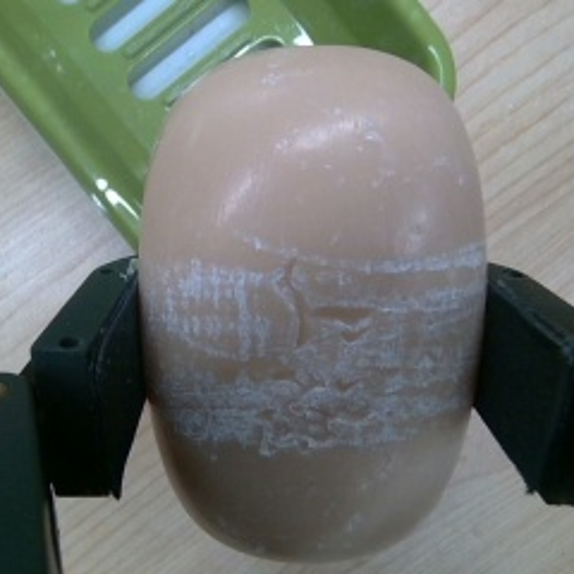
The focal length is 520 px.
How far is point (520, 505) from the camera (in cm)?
17.4
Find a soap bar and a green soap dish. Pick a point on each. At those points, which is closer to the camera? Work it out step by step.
Soap bar: pixel (312, 259), depth ≈ 6.5 cm
Green soap dish: pixel (94, 63), depth ≈ 14.6 cm
Comparison: 6.5 < 14.6
Answer: soap bar
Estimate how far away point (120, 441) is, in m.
0.074
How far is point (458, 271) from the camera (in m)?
0.070
